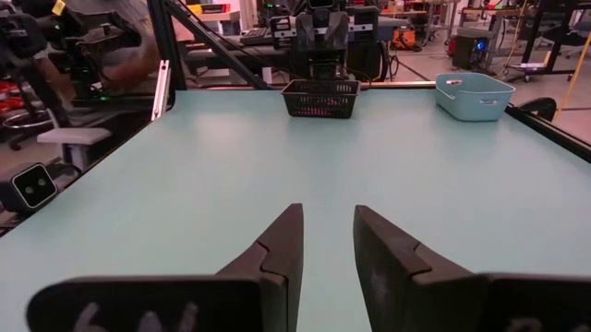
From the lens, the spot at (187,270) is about 0.273m away.
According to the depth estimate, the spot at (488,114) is 0.563m from the camera.
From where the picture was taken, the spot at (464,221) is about 0.309m away.
